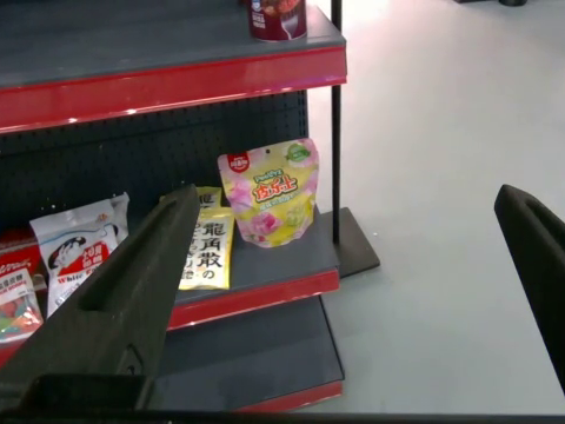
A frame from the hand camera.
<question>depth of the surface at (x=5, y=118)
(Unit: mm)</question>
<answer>About 397 mm from the camera.</answer>
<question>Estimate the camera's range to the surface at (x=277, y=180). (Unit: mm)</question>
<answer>Around 680 mm.</answer>
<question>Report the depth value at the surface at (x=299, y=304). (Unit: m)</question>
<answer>It's 1.129 m away.</answer>
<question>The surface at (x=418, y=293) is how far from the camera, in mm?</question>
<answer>It's about 1256 mm away.</answer>
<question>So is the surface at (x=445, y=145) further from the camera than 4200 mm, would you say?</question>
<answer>nope</answer>
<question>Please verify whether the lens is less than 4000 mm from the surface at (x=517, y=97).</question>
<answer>yep</answer>
